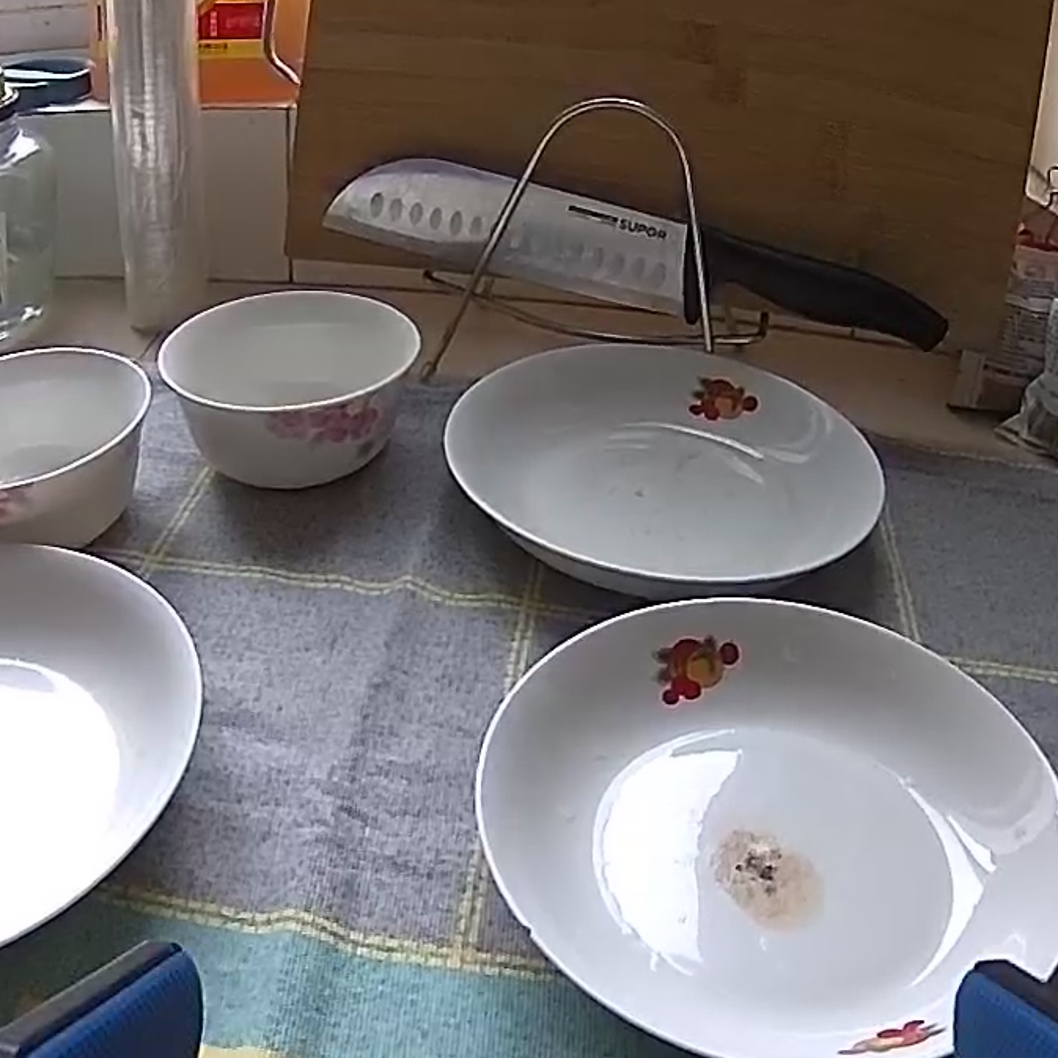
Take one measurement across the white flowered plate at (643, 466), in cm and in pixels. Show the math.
Physical span ≈ 18.0 cm
Opposite edges: (451, 471), (881, 471)
Span in the image = 881 − 451 = 430 px
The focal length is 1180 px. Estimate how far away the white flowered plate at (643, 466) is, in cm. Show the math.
Distance from the camera = focal length × physical span ÷ span in the image = 1180 × 18.0 ÷ 430 = 49.4 cm
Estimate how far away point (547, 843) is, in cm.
34.8
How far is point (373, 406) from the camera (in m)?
0.45
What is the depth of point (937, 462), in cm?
55.2
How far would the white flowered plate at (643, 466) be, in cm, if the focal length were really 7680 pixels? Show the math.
Distance from the camera = focal length × physical span ÷ span in the image = 7680 × 18.0 ÷ 430 = 321.5 cm
